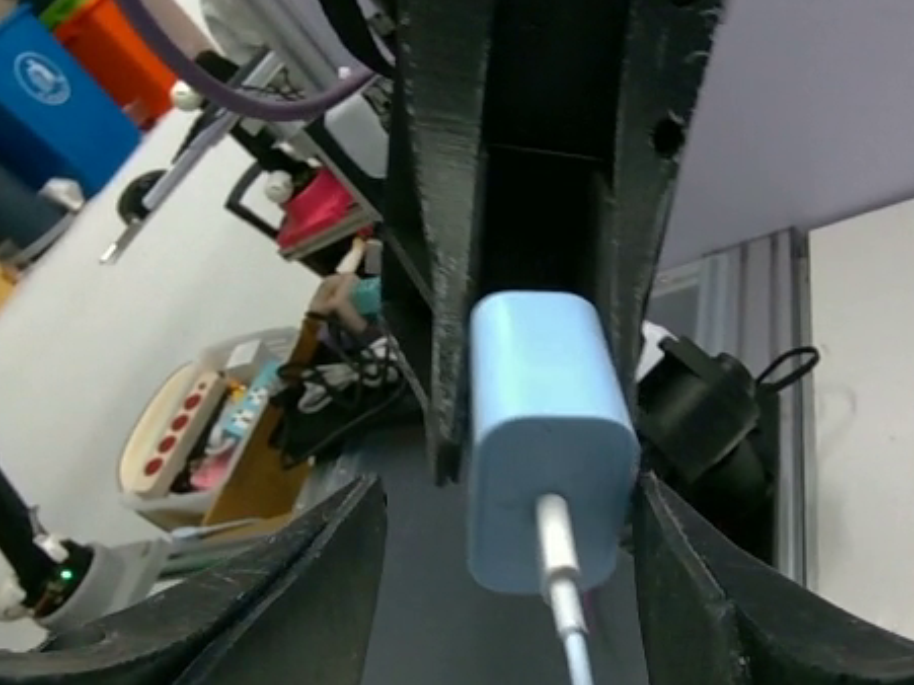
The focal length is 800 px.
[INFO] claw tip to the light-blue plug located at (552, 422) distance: 2.7 cm.
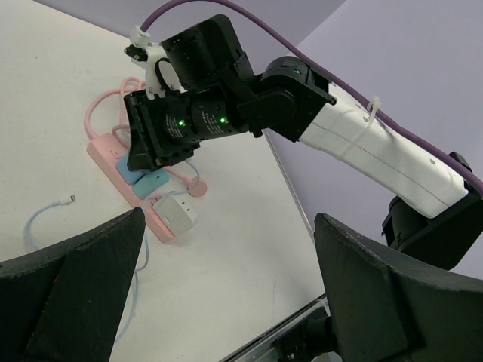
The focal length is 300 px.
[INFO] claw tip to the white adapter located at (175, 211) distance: 31.7 cm.
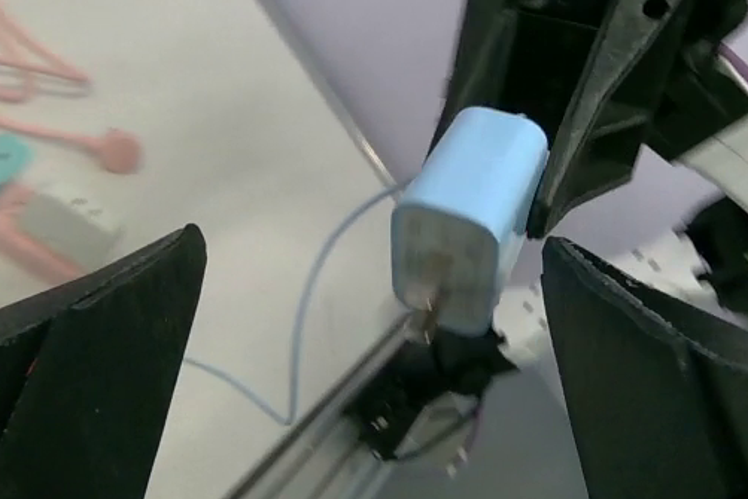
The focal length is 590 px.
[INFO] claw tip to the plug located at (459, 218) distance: 2.4 cm.
